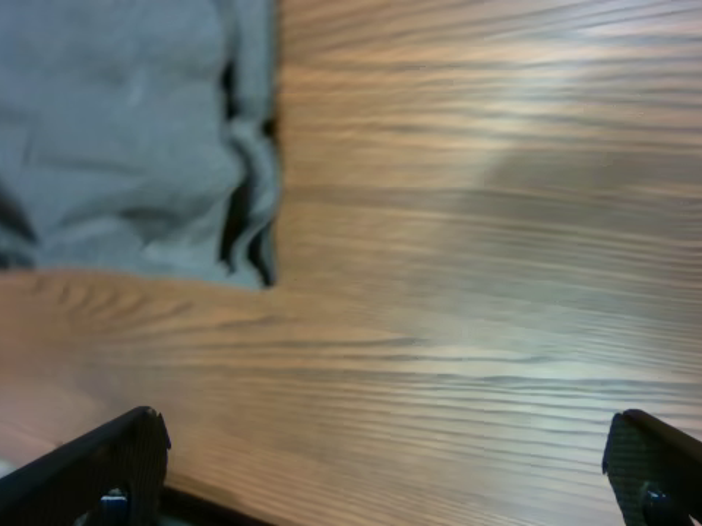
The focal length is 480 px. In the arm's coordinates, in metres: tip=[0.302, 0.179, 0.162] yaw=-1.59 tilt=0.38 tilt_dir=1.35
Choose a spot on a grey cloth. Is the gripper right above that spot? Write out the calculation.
Grey cloth: pixel (100, 159)
Spot straight below the gripper: (509, 222)
Offset right in the picture ≈ -0.295 m
Offset up in the picture ≈ 0.015 m
Picture right, in the arm's axes = (cos(yaw), sin(yaw)) = (cos(-1.59), sin(-1.59)) = (-0.019, -1.000)
Picture up, in the arm's axes = (-sin(yaw), cos(yaw)) = (1.000, -0.019)
Move = offset right · picture right + offset up · picture up = -0.295 · (-0.019, -1.000) + 0.015 · (1.000, -0.019) = (0.021, 0.295) m
Goal = tip + move = (0.302, 0.179) + (0.021, 0.295) = (0.323, 0.474) m
Distance to move = √(0.021² + 0.295²) = 0.296 m
Lined up (within 0.02 m)? 0.296 ≥ 0.02, so no
